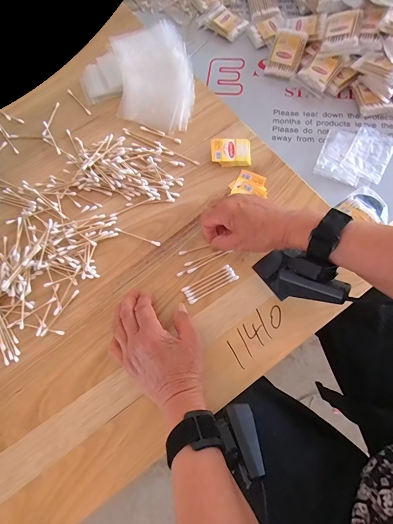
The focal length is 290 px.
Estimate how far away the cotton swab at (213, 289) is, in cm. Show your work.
Edges: (187, 301), (239, 276)
True size ≈ 7.5 cm
Size in pixels = √((239 - 187)² + (301 - 276)²) = 58 px
Distance from the camera = focal length · true size / size in pixels = 290 · 7.5 / 58 = 37.5 cm
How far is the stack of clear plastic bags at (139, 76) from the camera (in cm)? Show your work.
Edges: (81, 80), (194, 80)
True size ≈ 18.8 cm
Size in pixels = 194 - 81 = 113 px
Distance from the camera = focal length · true size / size in pixels = 290 · 18.8 / 113 = 48.2 cm
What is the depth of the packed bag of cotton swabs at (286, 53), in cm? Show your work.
Edges: (293, 30), (278, 77)
True size ≈ 9.1 cm
Size in pixels = √((293 - 278)² + (77 - 30)²) = 49 px
Distance from the camera = focal length · true size / size in pixels = 290 · 9.1 / 49 = 53.9 cm
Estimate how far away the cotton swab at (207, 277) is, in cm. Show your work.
Edges: (181, 291), (230, 266)
True size ≈ 7.3 cm
Size in pixels = √((230 - 181)² + (291 - 266)²) = 55 px
Distance from the camera = focal length · true size / size in pixels = 290 · 7.3 / 55 = 38.5 cm
